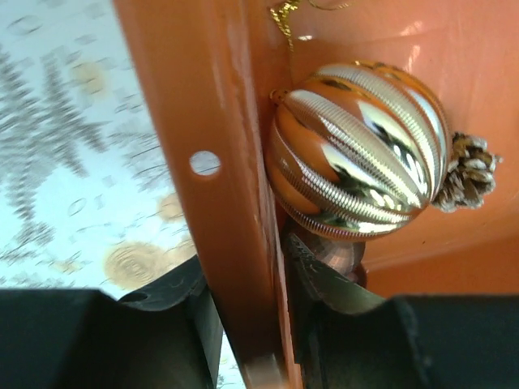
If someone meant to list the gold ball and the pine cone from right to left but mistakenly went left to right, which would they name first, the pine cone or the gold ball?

The gold ball

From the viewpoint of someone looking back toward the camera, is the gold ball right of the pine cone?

Yes

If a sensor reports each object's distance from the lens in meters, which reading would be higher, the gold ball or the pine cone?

The pine cone

